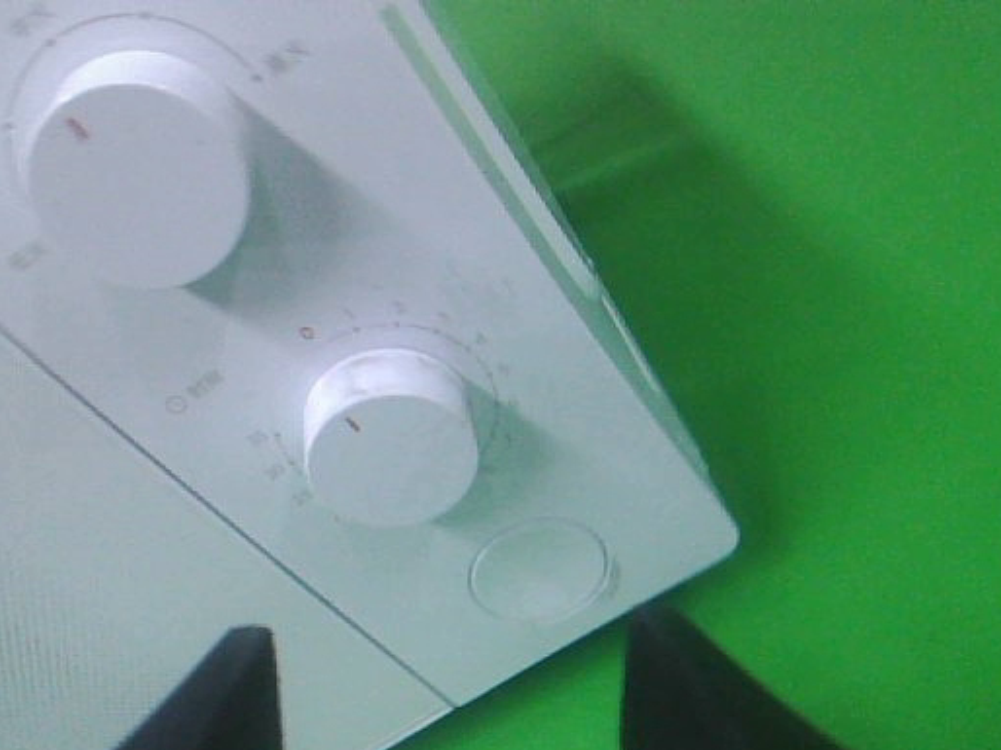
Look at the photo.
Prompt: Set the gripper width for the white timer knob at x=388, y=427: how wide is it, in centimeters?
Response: 3.5

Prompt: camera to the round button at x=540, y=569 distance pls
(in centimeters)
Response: 24.1

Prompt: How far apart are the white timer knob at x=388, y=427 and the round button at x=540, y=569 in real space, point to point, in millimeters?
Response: 68

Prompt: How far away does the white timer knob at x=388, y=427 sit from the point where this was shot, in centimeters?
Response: 19.5

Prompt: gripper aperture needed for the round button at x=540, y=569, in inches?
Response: 1.3

